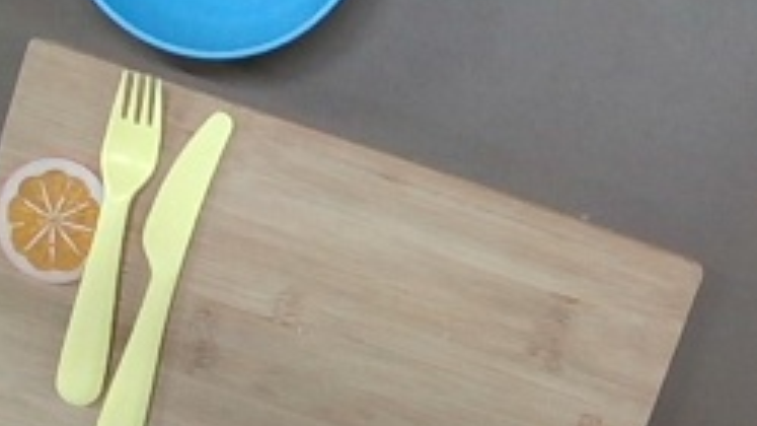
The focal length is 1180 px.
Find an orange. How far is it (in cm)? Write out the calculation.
Location: (44, 211)
Edge pixels: (31, 274), (60, 159)
Size in pixels = sqrt((60 - 31)^2 + (274 - 159)^2) = 119 px
Real size: about 5.6 cm
Depth = focal length * real size / size in pixels = 1180 * 5.6 / 119 = 55.5 cm
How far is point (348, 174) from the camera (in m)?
0.54
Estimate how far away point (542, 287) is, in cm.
55.0
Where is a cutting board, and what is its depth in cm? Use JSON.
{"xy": [418, 363], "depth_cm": 55.5}
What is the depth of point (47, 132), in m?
0.54
